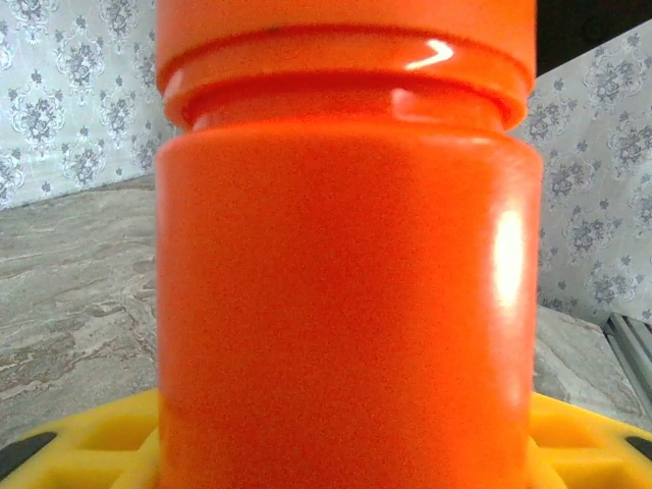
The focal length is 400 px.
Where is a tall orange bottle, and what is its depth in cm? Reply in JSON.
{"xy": [347, 193], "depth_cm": 4.1}
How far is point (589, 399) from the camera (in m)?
0.381
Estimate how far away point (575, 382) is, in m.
0.402
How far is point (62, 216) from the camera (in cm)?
47.2
